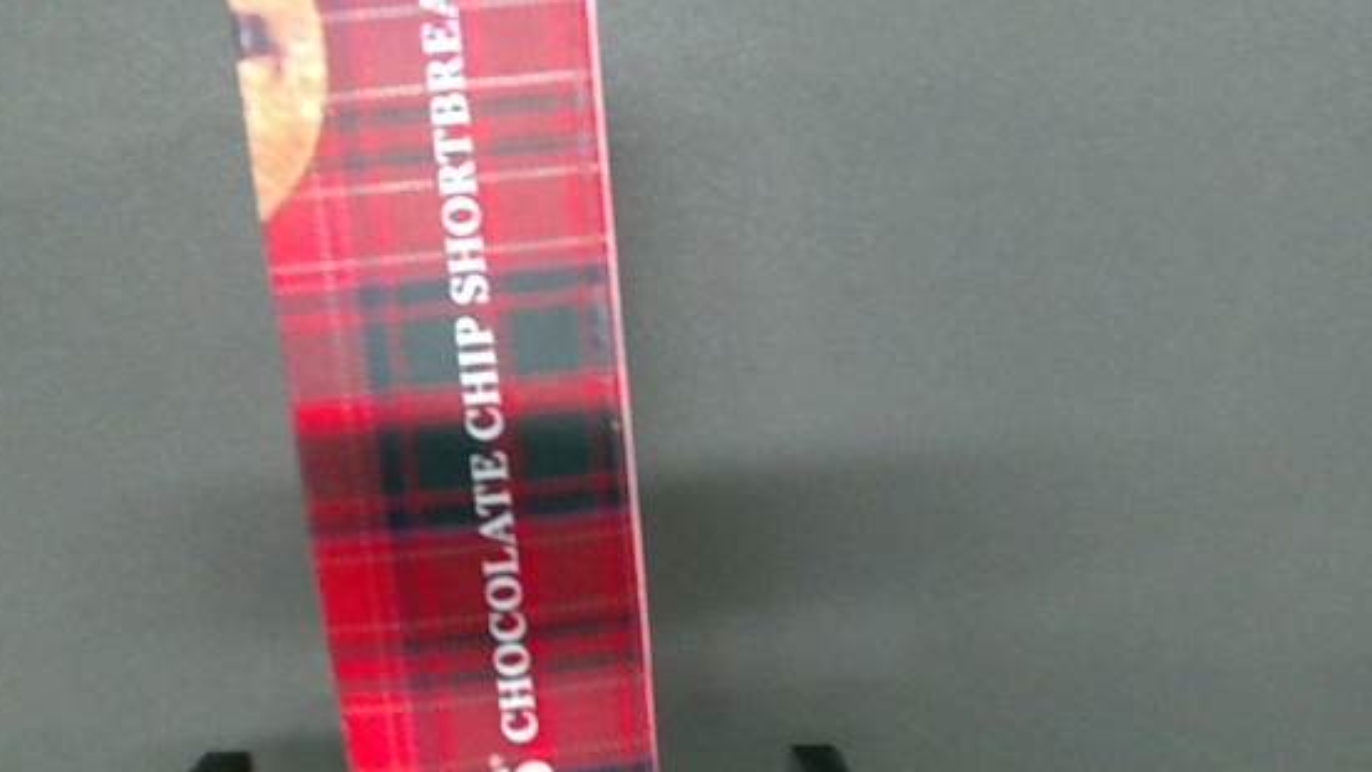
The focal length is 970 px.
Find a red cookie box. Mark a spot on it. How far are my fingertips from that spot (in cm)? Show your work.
Where the fingertips would meet: at (514, 756), depth ≈ 16.3 cm
Red cookie box: at (467, 460), depth ≈ 11.8 cm
Ahead = object depth − fingertip depth = 11.8 − 16.3 = -4.5 cm
Right of the fingertips ≈ -0.2 cm
Down from the fingertips ≈ -5.1 cm
Straight-line distance = √(ahead² + right² + down²) = √((-4.5)² + (-0.2)² + (-5.1)²) = 6.8 cm
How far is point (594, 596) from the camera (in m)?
0.120
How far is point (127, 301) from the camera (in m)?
0.194
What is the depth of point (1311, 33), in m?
0.193
